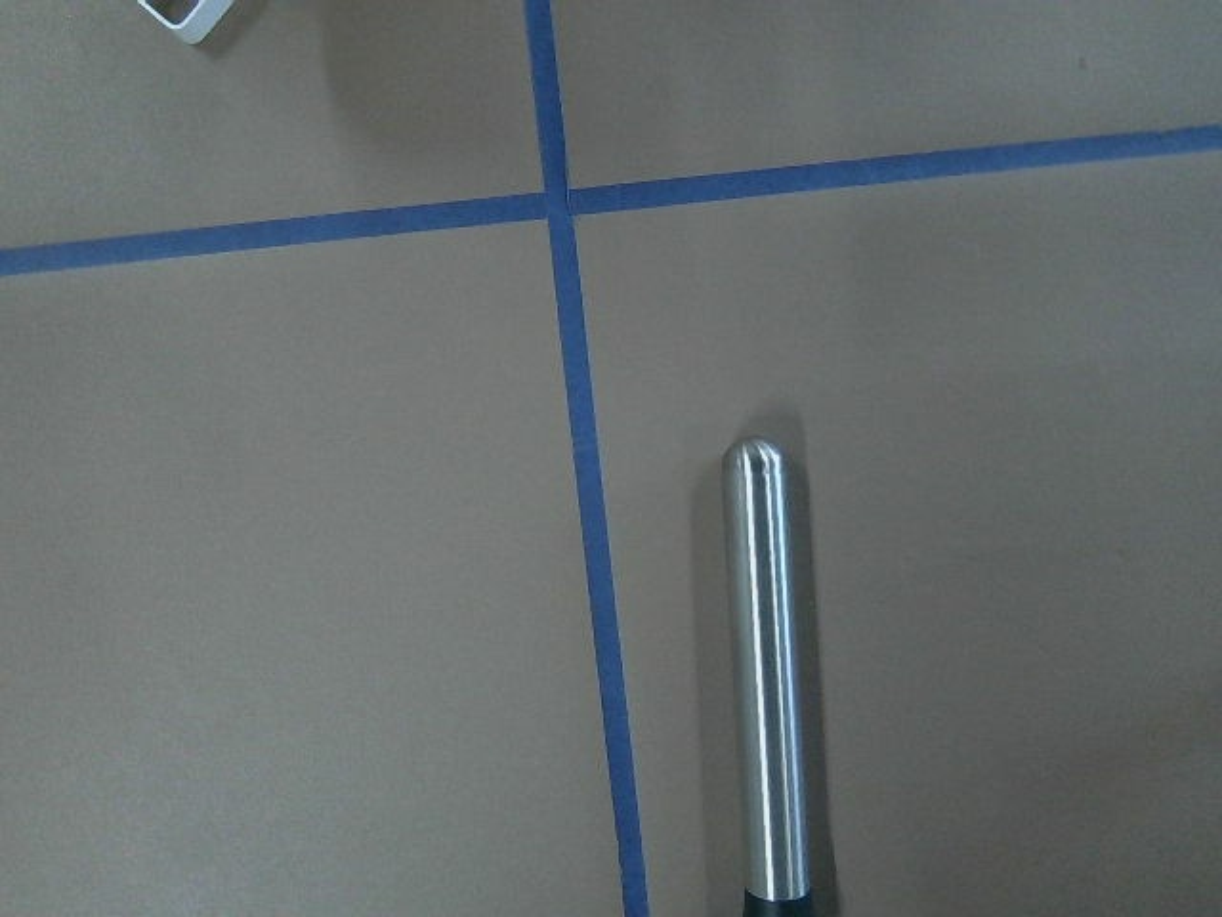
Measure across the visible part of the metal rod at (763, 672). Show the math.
Real size ≈ 2.3 cm
Edges: (736, 674), (797, 670)
Size in pixels = sqrt((797 - 736)^2 + (674 - 670)^2) = 61 px
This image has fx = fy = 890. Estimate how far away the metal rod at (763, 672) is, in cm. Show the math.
Distance from the camera = focal length * real size / size in pixels = 890 * 2.3 / 61 = 33.6 cm
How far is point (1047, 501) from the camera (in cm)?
35.0
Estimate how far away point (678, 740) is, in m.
0.354
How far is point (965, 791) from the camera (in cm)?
35.8
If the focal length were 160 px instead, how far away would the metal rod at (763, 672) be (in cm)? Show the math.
Distance from the camera = focal length * real size / size in pixels = 160 * 2.3 / 61 = 6.0 cm
